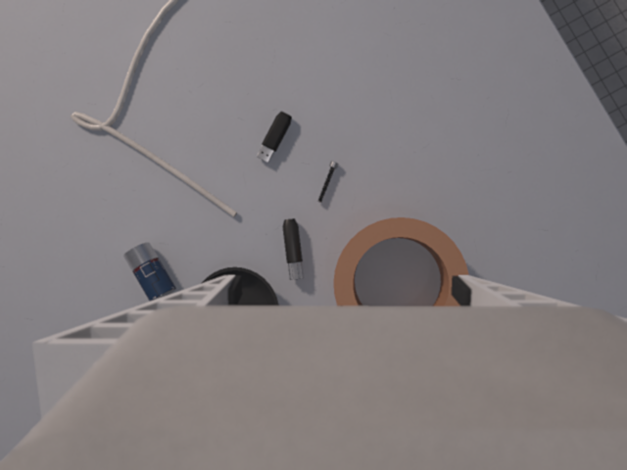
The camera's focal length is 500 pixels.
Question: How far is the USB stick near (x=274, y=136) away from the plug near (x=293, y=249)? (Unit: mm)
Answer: ~103 mm.

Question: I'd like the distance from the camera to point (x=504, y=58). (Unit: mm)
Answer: ~442 mm.

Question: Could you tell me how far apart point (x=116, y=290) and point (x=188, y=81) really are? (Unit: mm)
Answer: ~210 mm.

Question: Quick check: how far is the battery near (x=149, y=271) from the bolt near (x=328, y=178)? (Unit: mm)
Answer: ~181 mm.

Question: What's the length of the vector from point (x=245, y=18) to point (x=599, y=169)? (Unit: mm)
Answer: ~345 mm.

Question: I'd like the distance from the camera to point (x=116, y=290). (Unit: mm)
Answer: ~476 mm.

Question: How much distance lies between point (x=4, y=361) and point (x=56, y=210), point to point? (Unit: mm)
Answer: ~156 mm.

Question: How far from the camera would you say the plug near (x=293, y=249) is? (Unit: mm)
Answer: ~444 mm.

